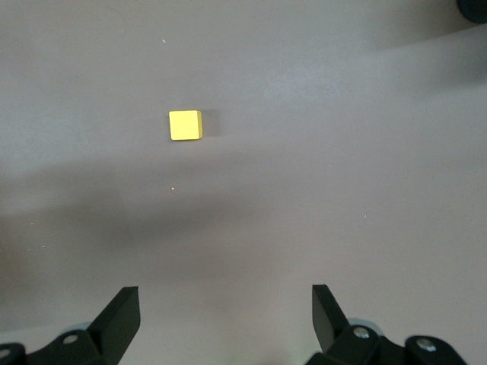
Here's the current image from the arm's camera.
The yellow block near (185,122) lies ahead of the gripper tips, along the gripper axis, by 14.3 inches.
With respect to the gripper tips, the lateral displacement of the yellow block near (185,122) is 3.5 inches left.
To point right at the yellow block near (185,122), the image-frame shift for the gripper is up.
